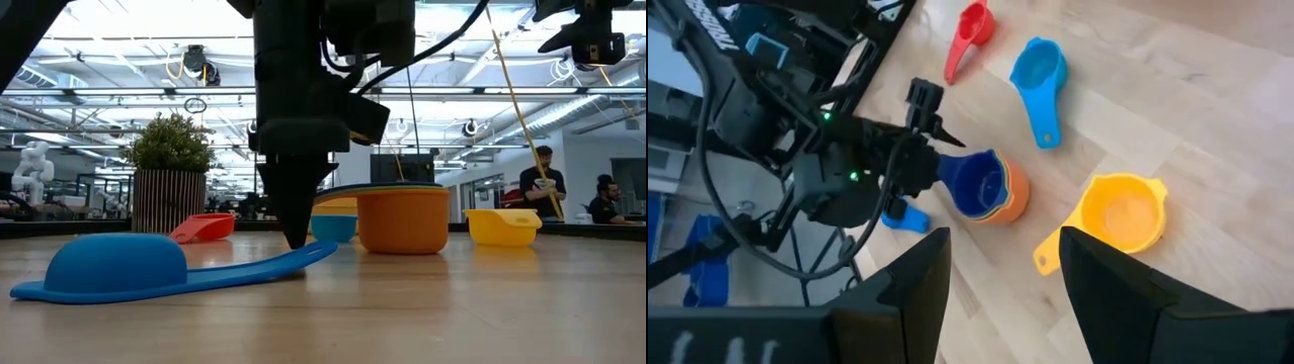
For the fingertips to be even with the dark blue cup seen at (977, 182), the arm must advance 28 cm.
